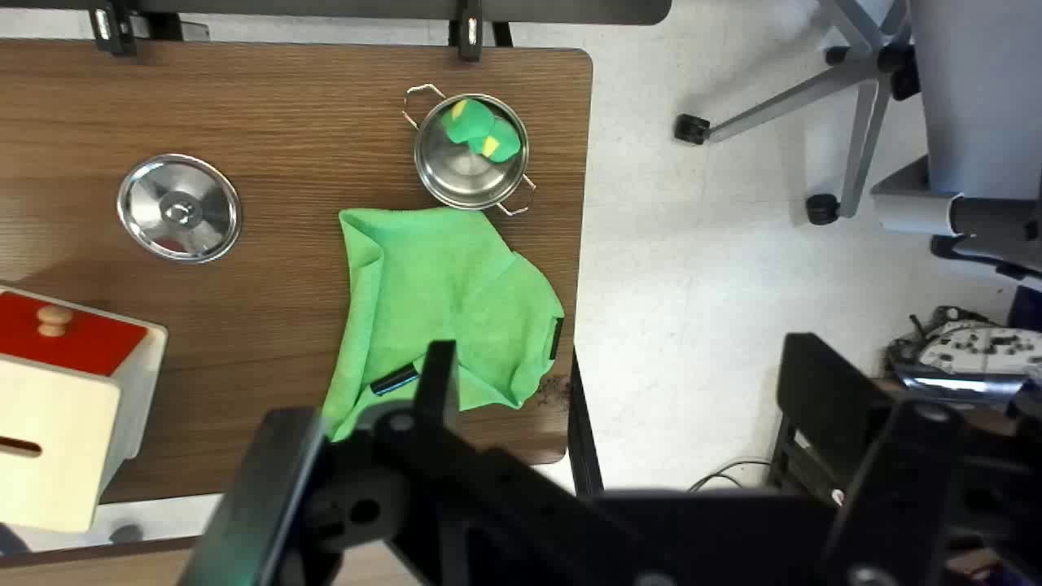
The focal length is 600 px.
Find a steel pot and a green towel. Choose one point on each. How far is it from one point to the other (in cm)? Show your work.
Steel pot: pixel (460, 175), depth ~ 55.2 cm
Green towel: pixel (456, 301), depth ~ 59.8 cm
Offset in the image plane ~ 11.8 cm
Depth offset = 59.8 - 55.2 = 4.6 cm
Total distance = sqrt(offset in the image plane**2 + depth offset**2) = sqrt(11.8**2 + 4.6**2) = 12.7 cm
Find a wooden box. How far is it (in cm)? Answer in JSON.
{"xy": [57, 439], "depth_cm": 48.9}
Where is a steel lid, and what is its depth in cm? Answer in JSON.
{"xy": [179, 210], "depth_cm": 52.3}
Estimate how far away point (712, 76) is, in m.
1.247
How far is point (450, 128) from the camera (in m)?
0.510
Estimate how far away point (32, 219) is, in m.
0.515
